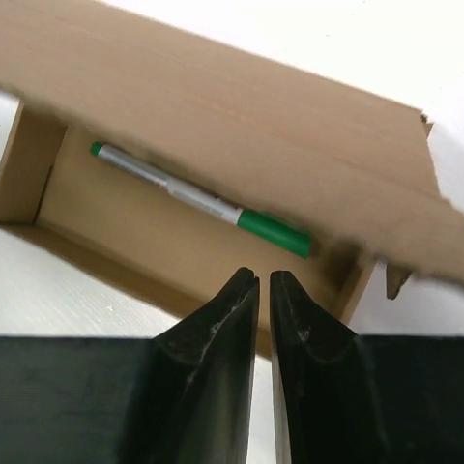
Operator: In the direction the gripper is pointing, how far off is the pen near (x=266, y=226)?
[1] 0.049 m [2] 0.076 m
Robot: 1
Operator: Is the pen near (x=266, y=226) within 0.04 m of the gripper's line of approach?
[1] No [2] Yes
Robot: 2
